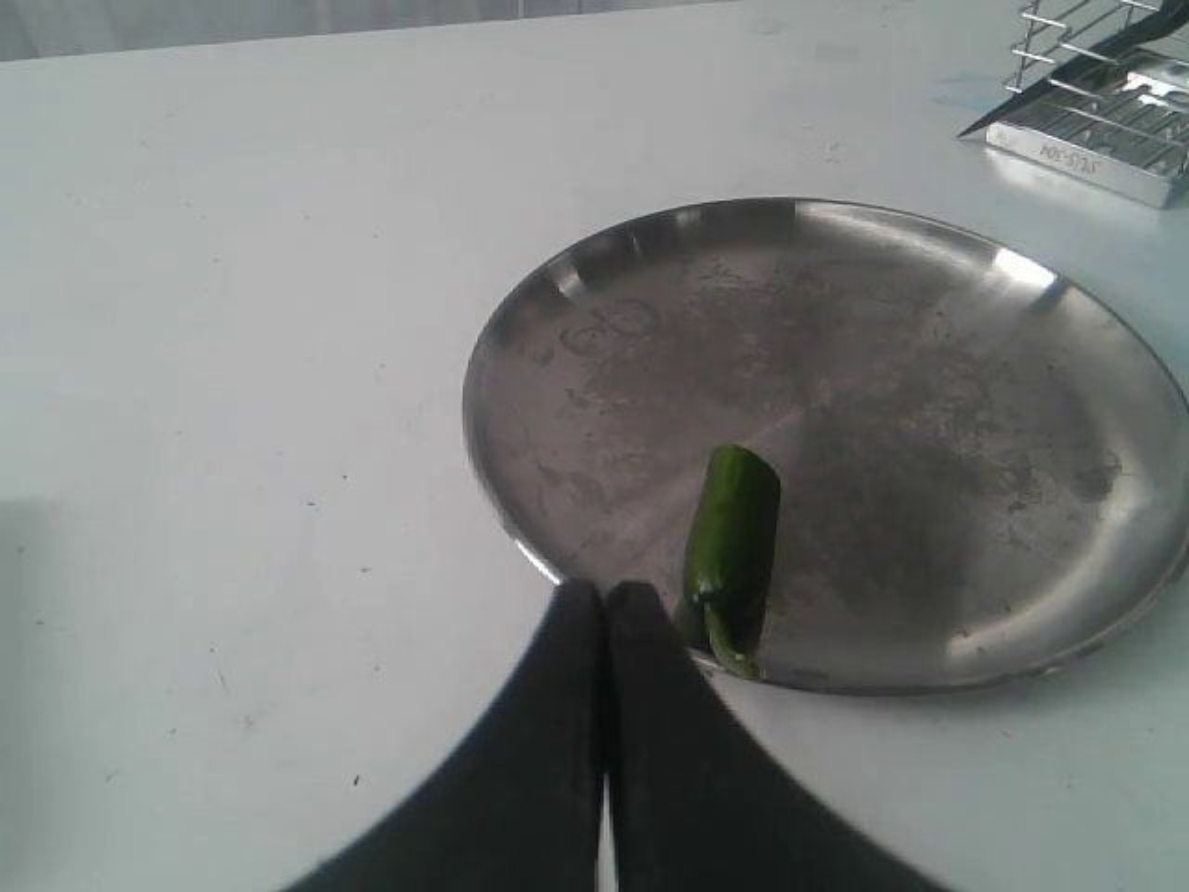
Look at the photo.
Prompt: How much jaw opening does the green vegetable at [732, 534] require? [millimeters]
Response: 25 millimeters.

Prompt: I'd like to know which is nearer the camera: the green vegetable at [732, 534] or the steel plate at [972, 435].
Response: The green vegetable.

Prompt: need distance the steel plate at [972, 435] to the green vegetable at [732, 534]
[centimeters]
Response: 11.4 centimeters.

